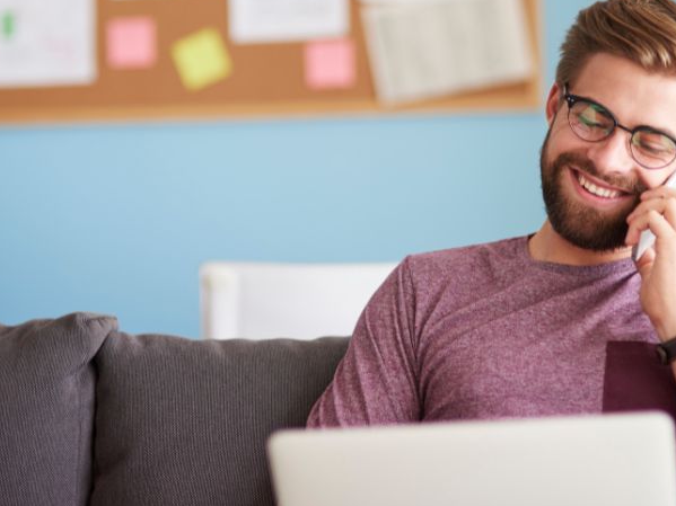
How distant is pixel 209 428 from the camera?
5.18 ft

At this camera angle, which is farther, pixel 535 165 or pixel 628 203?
pixel 535 165

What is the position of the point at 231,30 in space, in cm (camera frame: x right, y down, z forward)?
(-29, -60, 318)

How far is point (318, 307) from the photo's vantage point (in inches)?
83.2

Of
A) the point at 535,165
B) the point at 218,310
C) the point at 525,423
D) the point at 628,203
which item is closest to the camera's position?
the point at 525,423

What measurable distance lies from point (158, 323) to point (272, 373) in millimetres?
1662

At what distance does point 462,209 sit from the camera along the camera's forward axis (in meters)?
3.09

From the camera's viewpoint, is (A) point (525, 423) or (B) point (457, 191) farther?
(B) point (457, 191)

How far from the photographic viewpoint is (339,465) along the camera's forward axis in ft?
3.04

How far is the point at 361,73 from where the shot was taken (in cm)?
313

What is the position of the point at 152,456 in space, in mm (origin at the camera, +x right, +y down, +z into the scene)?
(-246, 272, 1570)

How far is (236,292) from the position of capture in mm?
2166

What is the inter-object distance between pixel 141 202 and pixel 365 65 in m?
0.72

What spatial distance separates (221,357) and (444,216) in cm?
155

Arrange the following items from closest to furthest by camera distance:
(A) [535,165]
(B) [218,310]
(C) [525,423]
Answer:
(C) [525,423]
(B) [218,310]
(A) [535,165]

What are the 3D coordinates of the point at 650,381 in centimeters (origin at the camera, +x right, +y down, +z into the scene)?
(38, 16, 142)

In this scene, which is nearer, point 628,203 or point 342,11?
point 628,203

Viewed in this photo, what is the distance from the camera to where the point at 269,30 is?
10.4ft

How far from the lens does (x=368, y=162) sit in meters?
3.14

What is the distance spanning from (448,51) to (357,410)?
1786 mm

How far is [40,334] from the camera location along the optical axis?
5.40 feet

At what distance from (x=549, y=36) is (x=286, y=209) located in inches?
32.8

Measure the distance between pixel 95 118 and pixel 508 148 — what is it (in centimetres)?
113
